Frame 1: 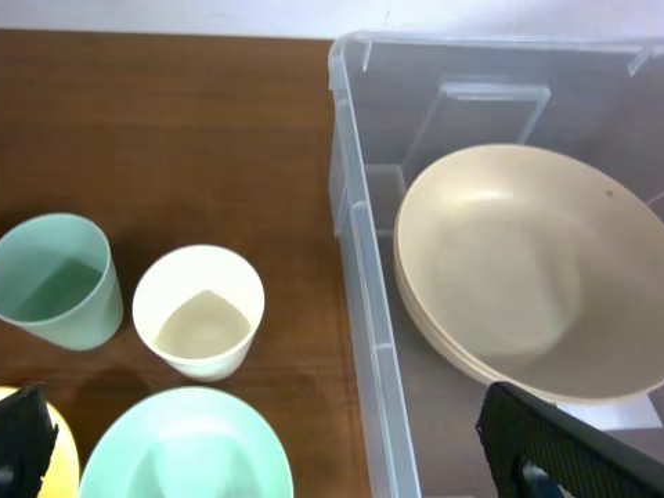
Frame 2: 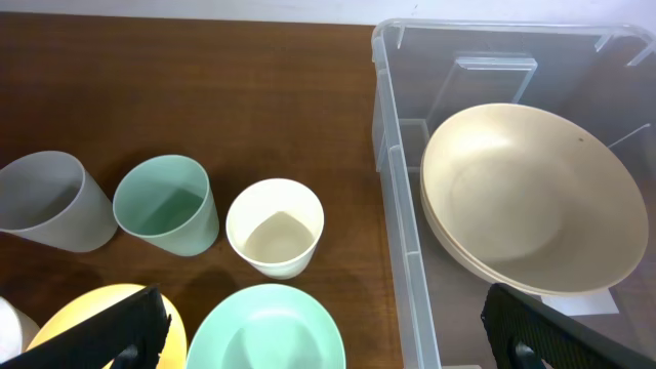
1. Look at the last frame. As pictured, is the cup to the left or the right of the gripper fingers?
Left.
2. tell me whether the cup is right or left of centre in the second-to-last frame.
Left.
